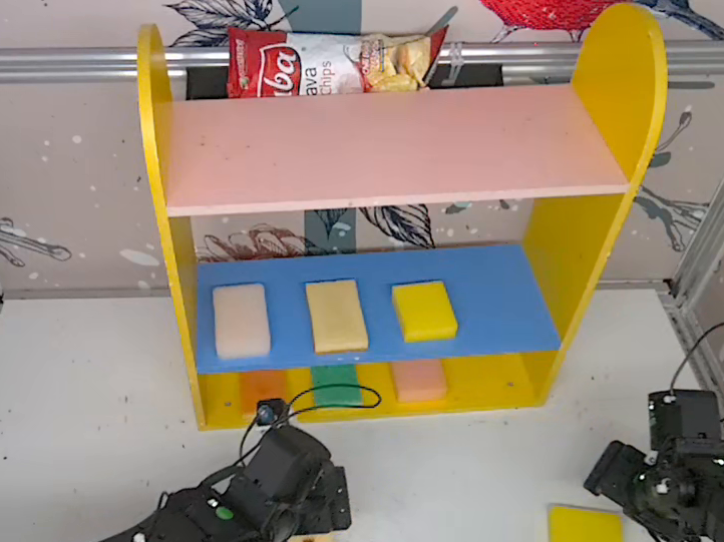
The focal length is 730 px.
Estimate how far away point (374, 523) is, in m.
0.978
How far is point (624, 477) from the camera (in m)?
0.820
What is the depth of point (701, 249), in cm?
119.2
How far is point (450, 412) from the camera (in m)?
1.083
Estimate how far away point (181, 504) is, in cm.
62.2
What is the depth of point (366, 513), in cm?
97.4
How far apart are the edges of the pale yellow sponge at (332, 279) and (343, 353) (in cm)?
11.2
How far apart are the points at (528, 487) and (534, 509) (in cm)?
3.3
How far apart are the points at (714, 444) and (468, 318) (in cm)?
35.6
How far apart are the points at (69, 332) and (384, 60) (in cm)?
66.6
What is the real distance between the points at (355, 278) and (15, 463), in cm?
54.7
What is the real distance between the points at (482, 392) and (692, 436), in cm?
37.7
